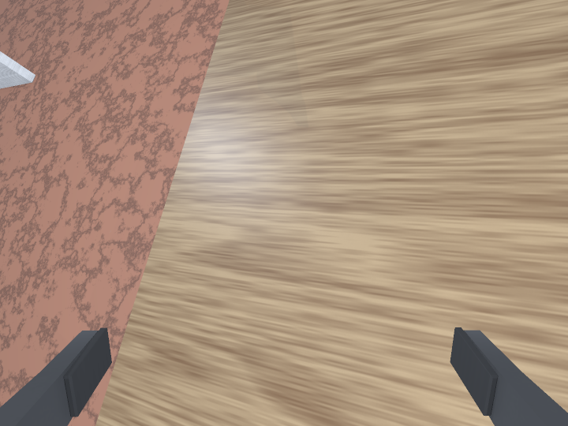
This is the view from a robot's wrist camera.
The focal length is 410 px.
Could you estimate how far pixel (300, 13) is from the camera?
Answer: ~342mm.
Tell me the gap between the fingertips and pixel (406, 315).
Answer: ~138mm.
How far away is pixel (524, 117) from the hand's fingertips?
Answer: ~205mm.
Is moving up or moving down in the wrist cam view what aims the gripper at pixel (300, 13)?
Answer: Up.
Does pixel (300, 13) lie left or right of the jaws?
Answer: Right.
